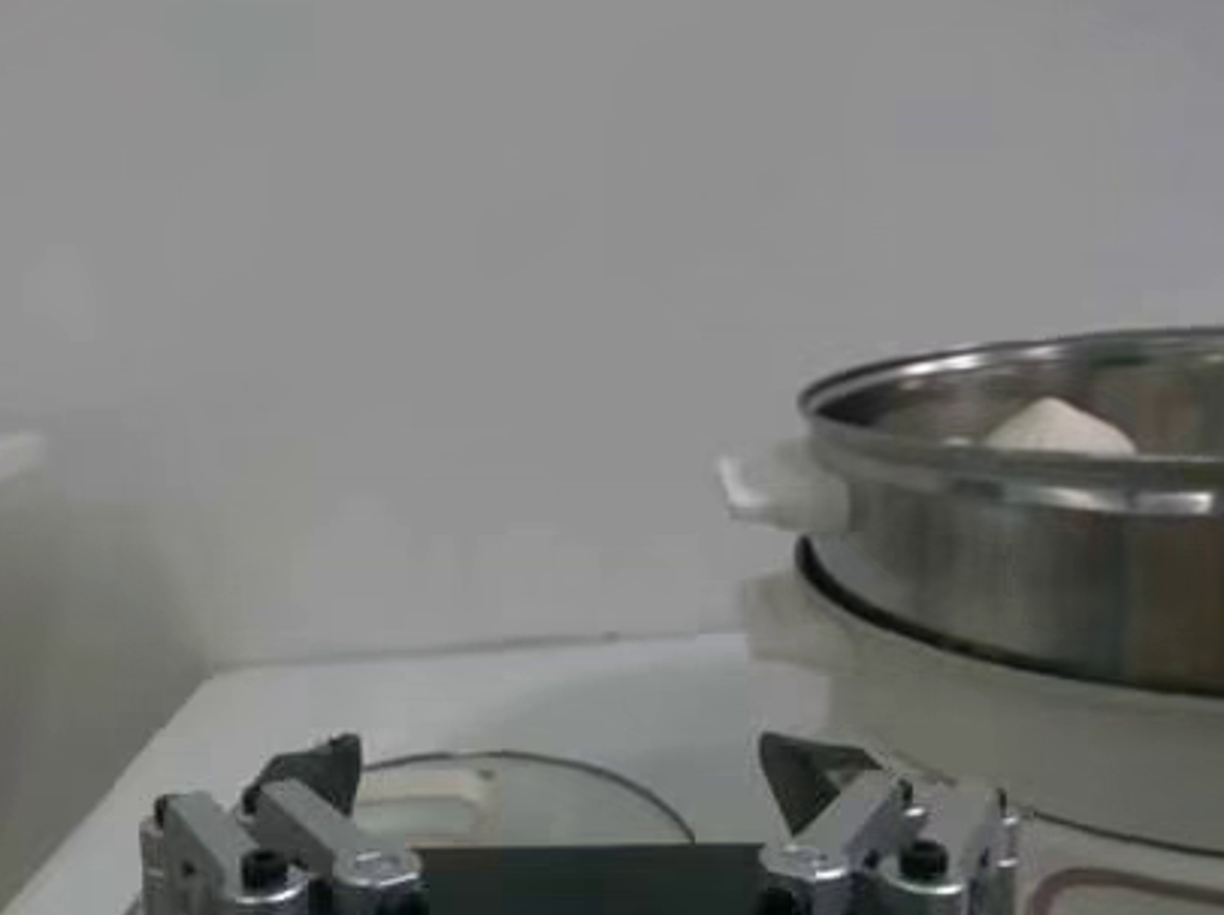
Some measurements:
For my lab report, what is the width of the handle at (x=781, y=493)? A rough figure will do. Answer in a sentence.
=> Edge to edge, the handle at (x=781, y=493) spans 50 millimetres.
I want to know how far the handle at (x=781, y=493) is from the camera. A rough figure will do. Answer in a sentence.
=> The distance from the camera to the handle at (x=781, y=493) is 389 millimetres.
